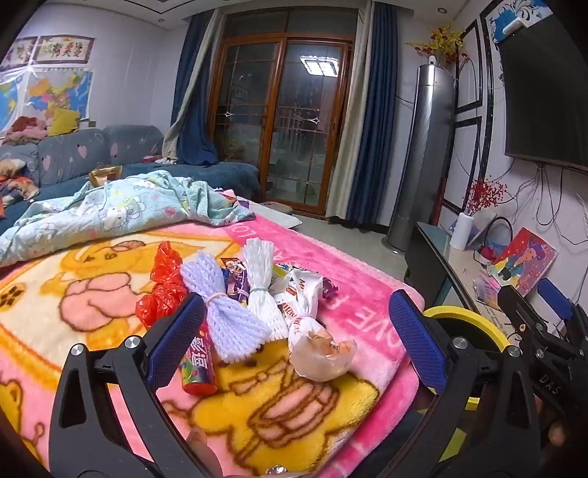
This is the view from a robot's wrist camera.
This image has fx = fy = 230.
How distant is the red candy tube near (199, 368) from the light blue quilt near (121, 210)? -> I get 447 mm.
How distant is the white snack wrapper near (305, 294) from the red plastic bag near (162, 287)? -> I get 186 mm.
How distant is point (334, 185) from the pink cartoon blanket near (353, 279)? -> I get 1915 mm.
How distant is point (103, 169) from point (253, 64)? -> I get 2410 mm.
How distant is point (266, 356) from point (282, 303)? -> I get 70 mm.
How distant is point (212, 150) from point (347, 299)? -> I get 2559 mm.
